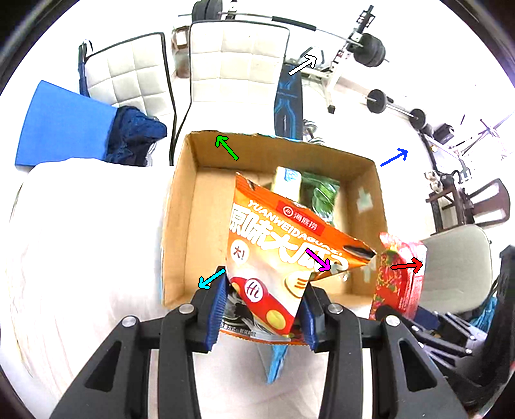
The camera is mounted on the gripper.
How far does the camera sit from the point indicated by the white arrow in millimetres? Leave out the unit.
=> 1325
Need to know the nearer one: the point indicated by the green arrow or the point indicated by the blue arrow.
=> point indicated by the green arrow
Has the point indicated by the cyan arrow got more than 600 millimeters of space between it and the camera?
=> no
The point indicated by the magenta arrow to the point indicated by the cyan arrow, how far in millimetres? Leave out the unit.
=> 271
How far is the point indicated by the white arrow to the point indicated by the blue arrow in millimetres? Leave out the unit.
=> 1299
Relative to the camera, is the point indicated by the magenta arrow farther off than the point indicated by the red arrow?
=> no
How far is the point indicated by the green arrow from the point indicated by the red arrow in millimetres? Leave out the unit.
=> 298
